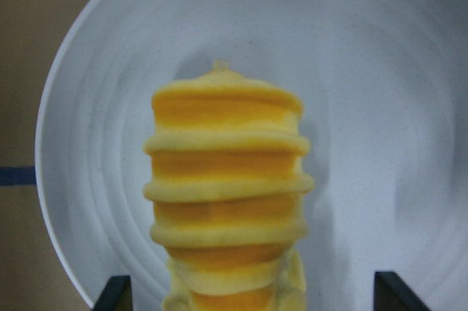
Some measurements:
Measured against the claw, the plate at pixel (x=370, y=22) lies right.
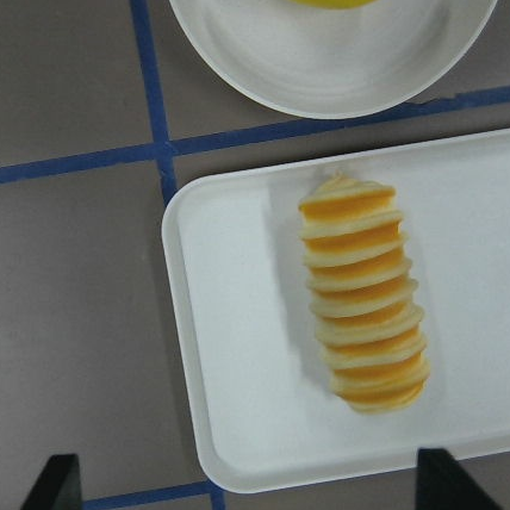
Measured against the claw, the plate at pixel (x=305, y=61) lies right.
